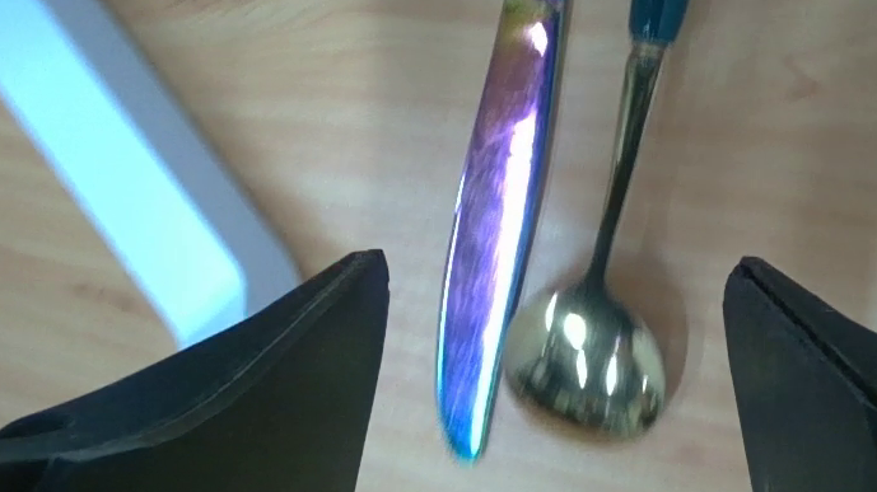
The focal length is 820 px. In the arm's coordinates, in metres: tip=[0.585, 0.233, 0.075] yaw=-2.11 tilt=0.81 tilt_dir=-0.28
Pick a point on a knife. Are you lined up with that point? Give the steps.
Knife: pixel (518, 104)
Spot straight below the gripper: (602, 230)
Gap right in the picture ~ -0.019 m
Gap up in the picture ~ 0.030 m
Picture right, in the arm's axes = (cos(yaw), sin(yaw)) = (cos(-2.11), sin(-2.11)) = (-0.513, -0.858)
Picture up, in the arm's axes = (-sin(yaw), cos(yaw)) = (0.858, -0.513)
Move = gap right * picture right + gap up * picture up = -0.019 * (-0.513, -0.858) + 0.030 * (0.858, -0.513) = (0.035, 0.001) m
New position = tip + move = (0.585, 0.233) + (0.035, 0.001) = (0.620, 0.234) m
Distance to move = sqrt(0.035**2 + 0.001**2) = 0.035 m
Lined up (within 0.02 m)? 0.035 >= 0.02, so no
